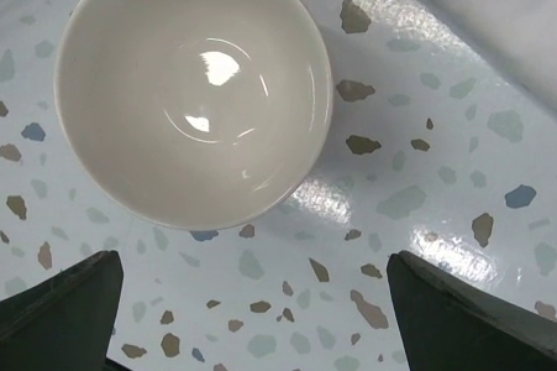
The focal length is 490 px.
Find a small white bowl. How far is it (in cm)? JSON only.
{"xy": [193, 76], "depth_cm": 25.5}
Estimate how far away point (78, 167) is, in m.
0.326
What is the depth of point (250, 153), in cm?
26.0
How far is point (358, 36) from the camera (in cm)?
26.4
